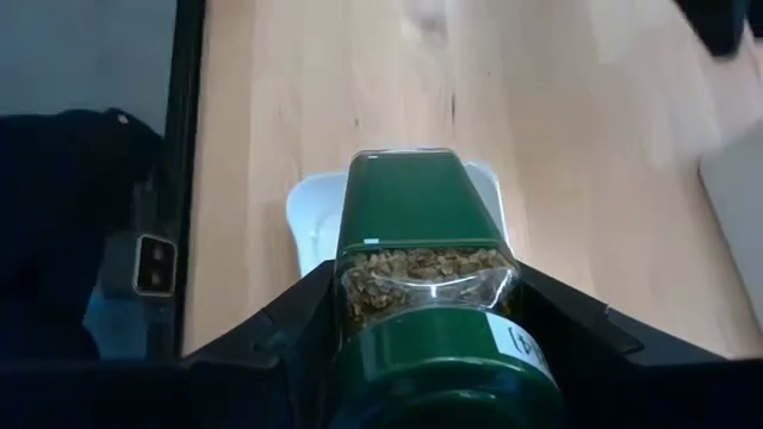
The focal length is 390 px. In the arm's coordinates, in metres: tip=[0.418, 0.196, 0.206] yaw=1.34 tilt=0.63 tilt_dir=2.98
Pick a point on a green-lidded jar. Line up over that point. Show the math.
Green-lidded jar: pixel (426, 265)
Going straight down, the gripper lands at: (419, 279)
Error right in the picture: about 0.001 m
Error up in the picture: about 0.000 m
Picture right, in the arm's axes = (cos(yaw), sin(yaw)) = (cos(1.34), sin(1.34)) = (0.229, 0.973)
Picture up, in the arm's axes = (-sin(yaw), cos(yaw)) = (-0.973, 0.229)
Move = error right * picture right + error up * picture up = 0.001 * (0.229, 0.973) + 0.000 * (-0.973, 0.229) = (0.000, 0.001) m
New position = tip + move = (0.418, 0.196) + (0.000, 0.001) = (0.418, 0.197) m
Length of the move = sqrt(0.000^2 + 0.001^2) = 0.001 m
Lined up already (within 0.02 m)? 0.001 < 0.02, so yes
